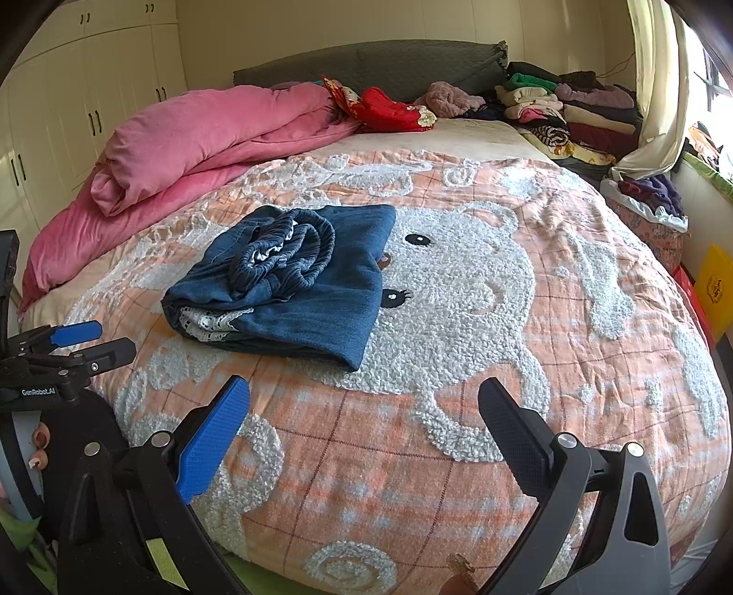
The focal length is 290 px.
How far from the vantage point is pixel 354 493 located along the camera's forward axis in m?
0.14

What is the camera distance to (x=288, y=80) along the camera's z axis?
65.78 inches

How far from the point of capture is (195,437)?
0.06m

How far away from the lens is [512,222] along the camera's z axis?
357 millimetres

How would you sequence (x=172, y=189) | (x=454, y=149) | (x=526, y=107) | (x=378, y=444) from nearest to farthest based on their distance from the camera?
(x=378, y=444), (x=172, y=189), (x=454, y=149), (x=526, y=107)

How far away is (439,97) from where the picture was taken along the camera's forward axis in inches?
51.56

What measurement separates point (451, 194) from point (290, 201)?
0.27 m

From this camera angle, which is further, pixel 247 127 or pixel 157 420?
pixel 247 127

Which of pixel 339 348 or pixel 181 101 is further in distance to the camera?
pixel 181 101

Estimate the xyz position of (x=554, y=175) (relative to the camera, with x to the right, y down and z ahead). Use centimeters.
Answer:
(44.0, -28.6, 51.5)

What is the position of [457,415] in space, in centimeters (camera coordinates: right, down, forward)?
(6.0, 7.8, 17.0)

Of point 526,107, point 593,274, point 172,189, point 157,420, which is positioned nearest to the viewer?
point 157,420

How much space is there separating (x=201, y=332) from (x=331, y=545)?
0.662 feet

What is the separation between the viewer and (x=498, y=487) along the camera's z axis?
0.13m

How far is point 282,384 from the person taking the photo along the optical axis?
204mm

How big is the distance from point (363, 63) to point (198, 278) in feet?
6.84

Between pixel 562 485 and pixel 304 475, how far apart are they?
157mm

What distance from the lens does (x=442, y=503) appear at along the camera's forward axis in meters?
0.13

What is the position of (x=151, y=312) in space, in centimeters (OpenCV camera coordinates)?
(-26.2, 1.8, 27.5)

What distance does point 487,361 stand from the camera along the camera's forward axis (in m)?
0.20

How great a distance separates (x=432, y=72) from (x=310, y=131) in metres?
1.24

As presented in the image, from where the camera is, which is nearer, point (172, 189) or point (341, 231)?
point (341, 231)

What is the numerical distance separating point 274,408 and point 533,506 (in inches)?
7.60
